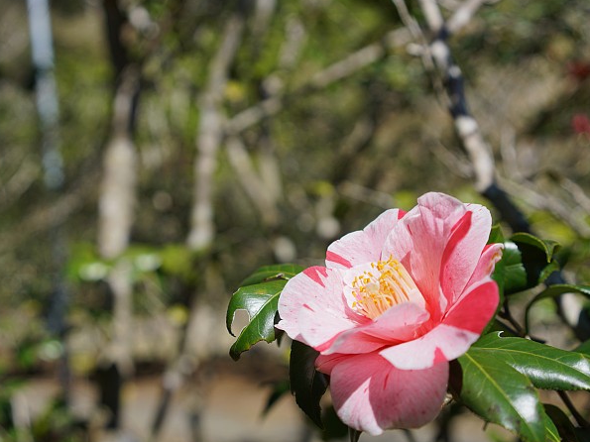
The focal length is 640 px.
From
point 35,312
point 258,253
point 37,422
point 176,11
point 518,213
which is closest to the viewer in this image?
point 518,213

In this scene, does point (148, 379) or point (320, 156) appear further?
point (148, 379)

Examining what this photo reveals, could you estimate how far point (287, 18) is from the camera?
372 centimetres

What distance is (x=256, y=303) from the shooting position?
0.68 meters

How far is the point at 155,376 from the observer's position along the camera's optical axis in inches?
328

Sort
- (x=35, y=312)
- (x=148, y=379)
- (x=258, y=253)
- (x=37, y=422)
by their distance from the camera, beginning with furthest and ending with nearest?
(x=148, y=379), (x=258, y=253), (x=35, y=312), (x=37, y=422)

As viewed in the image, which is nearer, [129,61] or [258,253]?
[129,61]

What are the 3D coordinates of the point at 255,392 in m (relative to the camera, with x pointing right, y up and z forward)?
(-0.51, -2.21, 8.22)

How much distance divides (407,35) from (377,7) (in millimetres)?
656

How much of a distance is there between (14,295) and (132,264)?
4.04 meters

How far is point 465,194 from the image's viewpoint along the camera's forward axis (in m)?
1.72

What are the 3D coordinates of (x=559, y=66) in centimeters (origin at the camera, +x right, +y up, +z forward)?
(139, 81, 344)

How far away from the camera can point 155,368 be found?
8.50 metres

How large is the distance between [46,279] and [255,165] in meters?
1.53

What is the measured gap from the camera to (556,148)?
520 cm

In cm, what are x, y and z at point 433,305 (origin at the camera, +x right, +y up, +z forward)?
(14, -8, 65)

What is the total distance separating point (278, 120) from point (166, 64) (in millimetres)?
1529

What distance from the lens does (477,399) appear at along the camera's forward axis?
1.83ft

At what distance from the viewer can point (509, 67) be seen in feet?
13.2

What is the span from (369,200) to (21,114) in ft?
19.6

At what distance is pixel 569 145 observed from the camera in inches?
187

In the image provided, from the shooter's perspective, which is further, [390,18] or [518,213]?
[390,18]

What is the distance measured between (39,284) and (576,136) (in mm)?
3107
